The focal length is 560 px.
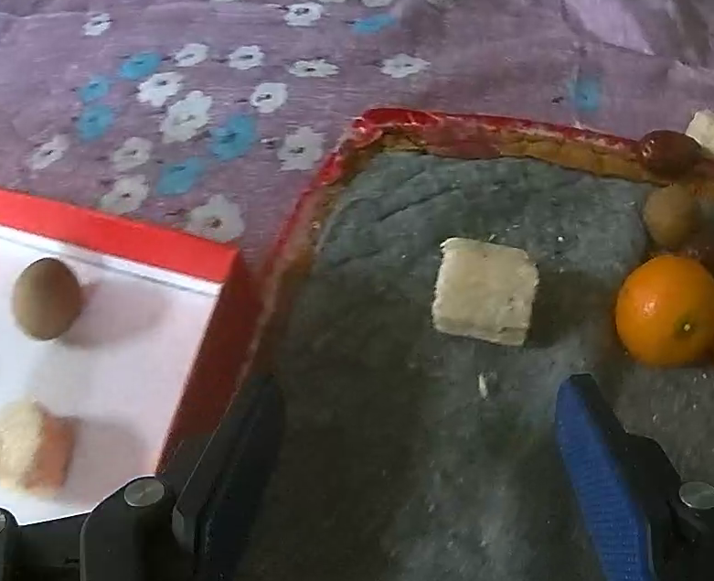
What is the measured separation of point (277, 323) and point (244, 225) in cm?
4.6

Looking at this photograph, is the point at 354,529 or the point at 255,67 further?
the point at 255,67

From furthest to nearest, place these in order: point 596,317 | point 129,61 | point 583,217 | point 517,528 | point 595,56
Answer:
point 129,61 > point 595,56 > point 583,217 > point 596,317 > point 517,528

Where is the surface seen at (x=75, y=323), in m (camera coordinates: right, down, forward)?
(-0.092, 0.012, 0.168)

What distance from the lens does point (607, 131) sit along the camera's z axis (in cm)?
21.5

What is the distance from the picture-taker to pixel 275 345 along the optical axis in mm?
166

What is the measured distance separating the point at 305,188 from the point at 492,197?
6.8 cm

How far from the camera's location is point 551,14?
26.5cm

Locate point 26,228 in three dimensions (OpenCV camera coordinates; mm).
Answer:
(-121, -20, 180)

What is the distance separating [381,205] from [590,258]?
0.07 metres

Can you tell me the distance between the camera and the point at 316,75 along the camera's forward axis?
23.6cm

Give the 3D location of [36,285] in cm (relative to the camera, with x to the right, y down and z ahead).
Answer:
(-9.9, 0.0, 15.4)

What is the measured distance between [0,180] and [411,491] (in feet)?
0.70

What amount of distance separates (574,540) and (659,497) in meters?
0.07

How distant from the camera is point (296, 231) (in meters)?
0.19

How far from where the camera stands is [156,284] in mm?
174

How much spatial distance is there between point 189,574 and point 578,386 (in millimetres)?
81

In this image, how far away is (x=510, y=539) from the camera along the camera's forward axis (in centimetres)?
13.4

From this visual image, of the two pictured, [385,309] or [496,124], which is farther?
[496,124]

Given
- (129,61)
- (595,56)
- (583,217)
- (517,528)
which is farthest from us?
(129,61)

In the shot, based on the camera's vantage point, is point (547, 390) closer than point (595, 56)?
Yes

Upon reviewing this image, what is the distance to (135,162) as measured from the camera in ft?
0.71

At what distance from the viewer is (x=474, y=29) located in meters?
0.26
